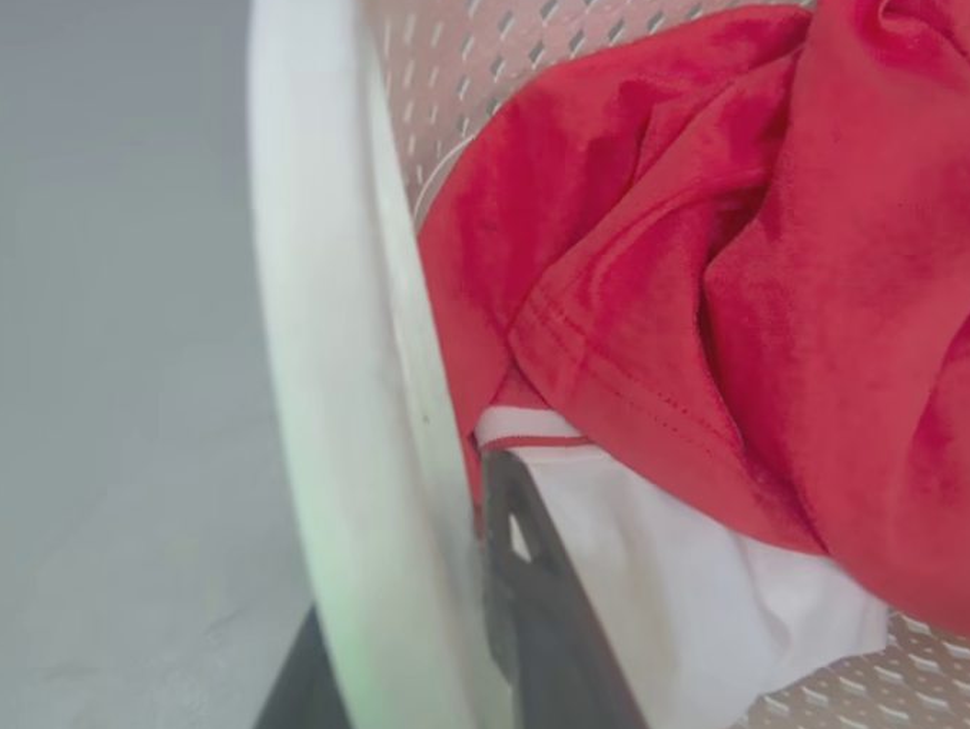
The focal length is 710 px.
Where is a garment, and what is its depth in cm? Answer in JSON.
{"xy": [781, 261], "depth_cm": 16.3}
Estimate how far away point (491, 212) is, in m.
0.20
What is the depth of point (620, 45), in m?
0.20
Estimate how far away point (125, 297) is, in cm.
20.9
